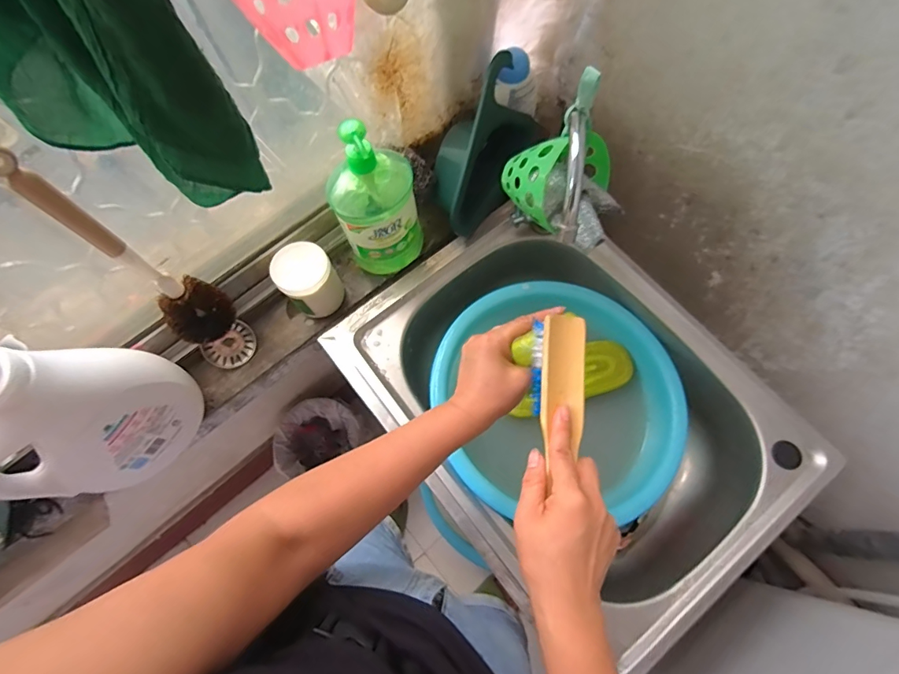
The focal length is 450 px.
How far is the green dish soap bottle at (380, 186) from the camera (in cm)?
62.3
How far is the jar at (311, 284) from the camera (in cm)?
68.1
